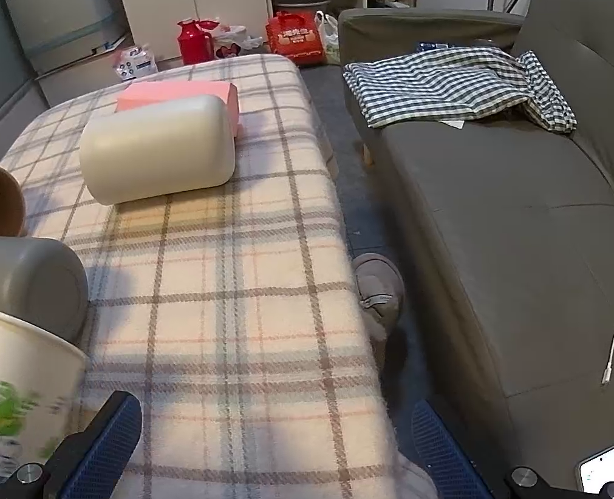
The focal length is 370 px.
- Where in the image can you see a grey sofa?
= column 552, row 227
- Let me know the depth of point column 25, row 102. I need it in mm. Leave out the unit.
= 1409
